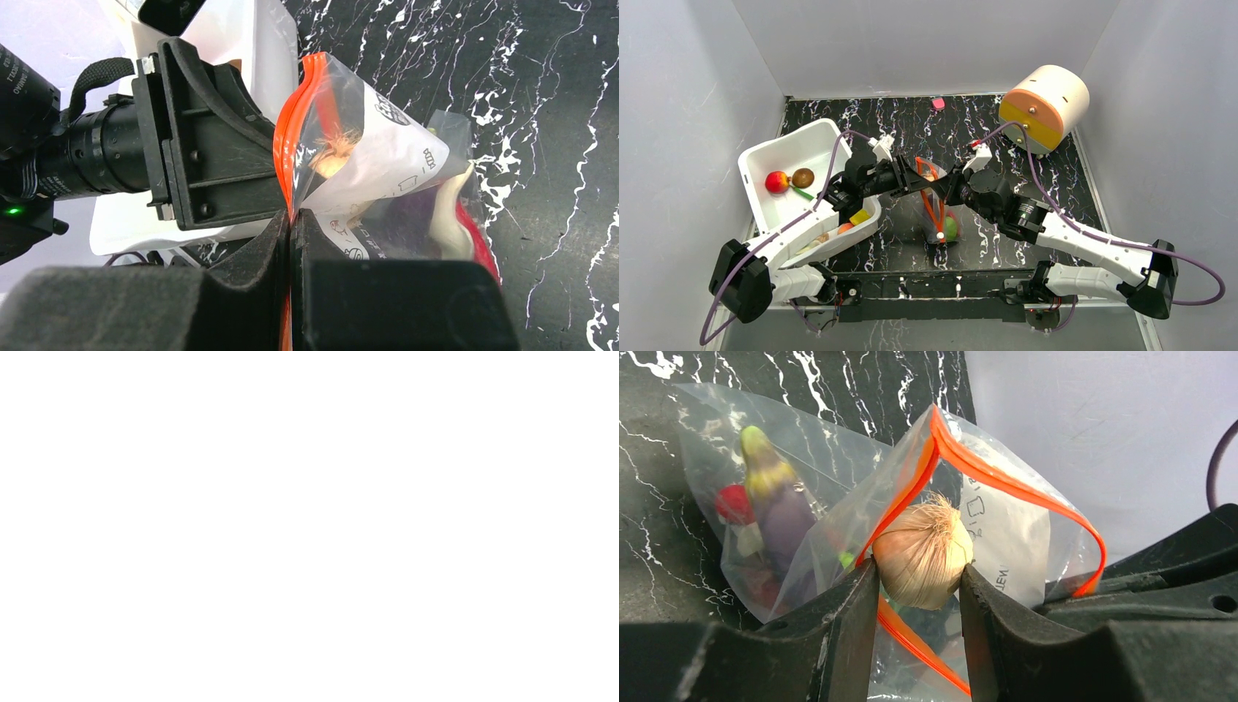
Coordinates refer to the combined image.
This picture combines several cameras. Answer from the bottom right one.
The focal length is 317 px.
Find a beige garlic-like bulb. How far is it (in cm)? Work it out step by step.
Location: (922, 559)
Edge pixels: (888, 593), (961, 521)
Apparent span = sqrt((961 - 888)**2 + (593 - 521)**2) = 103 px
True span ~ 4.3 cm
Depth = focal length * true span / apparent span = 317 * 4.3 / 103 = 13.2 cm
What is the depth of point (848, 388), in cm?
36.3
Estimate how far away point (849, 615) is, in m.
0.086
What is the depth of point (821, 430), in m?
0.330
